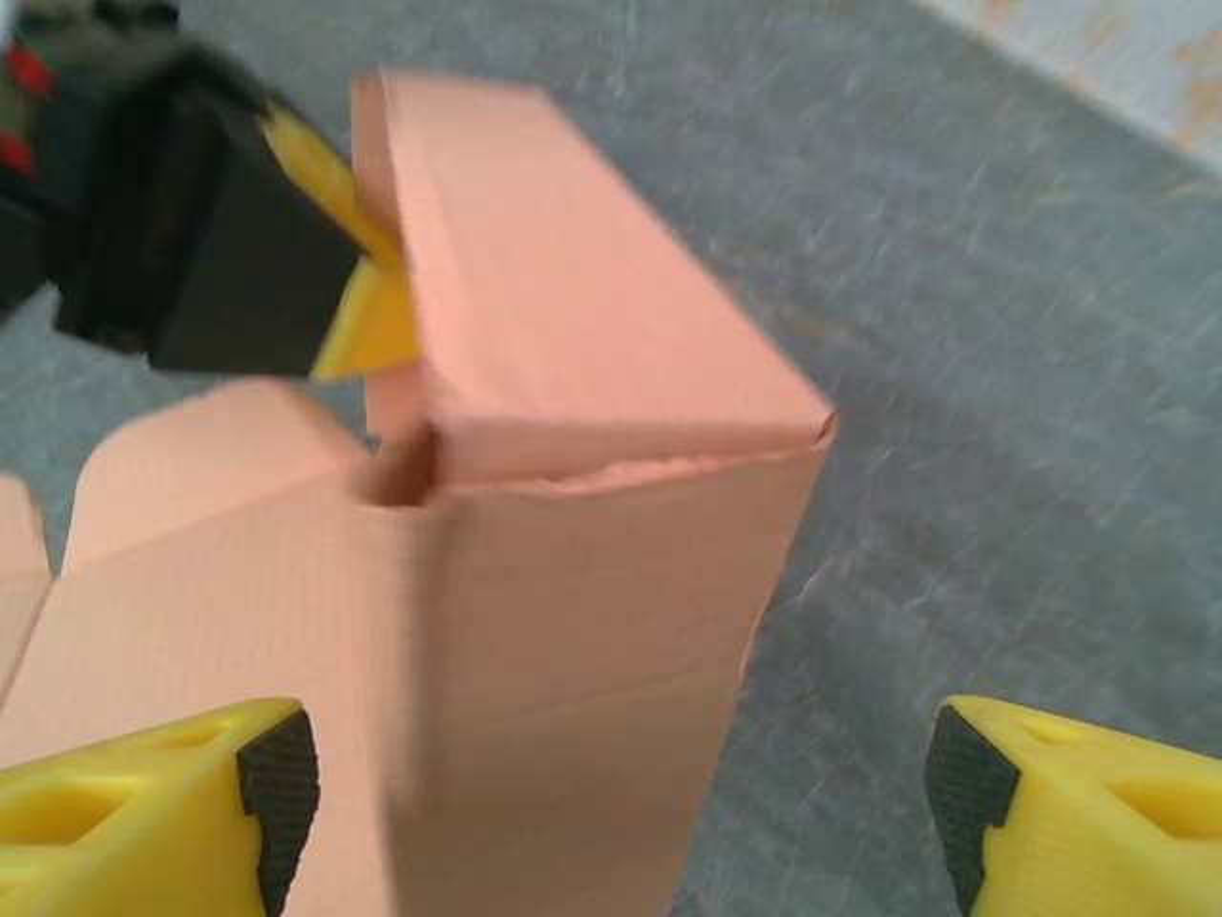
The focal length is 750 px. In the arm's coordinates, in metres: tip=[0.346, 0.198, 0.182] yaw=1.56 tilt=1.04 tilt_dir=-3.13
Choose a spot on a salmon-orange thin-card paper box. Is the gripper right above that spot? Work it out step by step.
Salmon-orange thin-card paper box: at (587, 488)
Where the gripper would land: (621, 733)
Offset right in the image ≈ -0.002 m
Offset up in the image ≈ 0.009 m
Image right, in the arm's axes = (cos(yaw), sin(yaw)) = (cos(1.56), sin(1.56)) = (0.011, 1.000)
Image up, in the arm's axes = (-sin(yaw), cos(yaw)) = (-1.000, 0.011)
Move = offset right * image right + offset up * image up = -0.002 * (0.011, 1.000) + 0.009 * (-1.000, 0.011) = (-0.009, -0.002) m
New position = tip + move = (0.346, 0.198) + (-0.009, -0.002) = (0.337, 0.196) m
Length of the move = sqrt((-0.009)^2 + (-0.002)^2) = 0.009 m
Lined up (within 0.02 m)? 0.009 < 0.02, so yes
